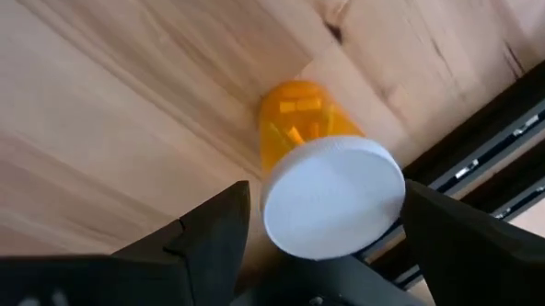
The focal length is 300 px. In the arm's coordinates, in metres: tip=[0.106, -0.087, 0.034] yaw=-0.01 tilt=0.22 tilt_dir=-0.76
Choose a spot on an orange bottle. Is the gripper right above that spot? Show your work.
Orange bottle: at (317, 182)
Spot straight below the gripper: (329, 191)
Gap right in the picture ≈ -0.009 m
Gap up in the picture ≈ 0.018 m
Picture right, in the arm's axes = (cos(yaw), sin(yaw)) = (cos(-0.01), sin(-0.01)) = (1.000, -0.010)
Picture up, in the arm's axes = (-sin(yaw), cos(yaw)) = (0.010, 1.000)
Move = gap right × picture right + gap up × picture up = -0.009 × (1.000, -0.010) + 0.018 × (0.010, 1.000) = (-0.009, 0.018) m
Target = tip + move = (0.106, -0.087) + (-0.009, 0.018) = (0.097, -0.069) m
Distance to move = √((-0.009)² + 0.018²) = 0.02012 m
Lined up (within 0.02 m)? 0.02012 ≥ 0.02, so no
